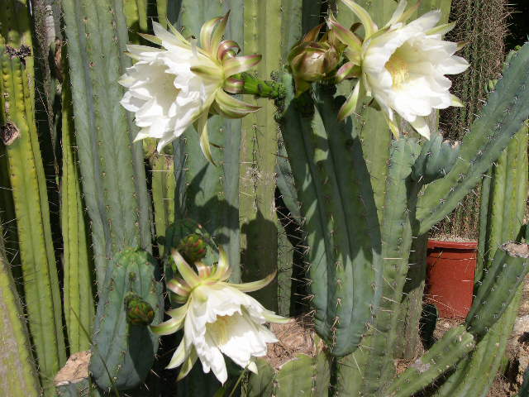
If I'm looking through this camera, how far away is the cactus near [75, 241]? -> 67.4 in
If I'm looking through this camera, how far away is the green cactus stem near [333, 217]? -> 50.0 in
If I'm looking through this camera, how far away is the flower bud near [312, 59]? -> 44.1 in
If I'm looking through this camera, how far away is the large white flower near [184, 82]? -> 41.9 in
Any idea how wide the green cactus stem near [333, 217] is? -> 4.2 in
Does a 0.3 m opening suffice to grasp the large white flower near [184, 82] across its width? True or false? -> True
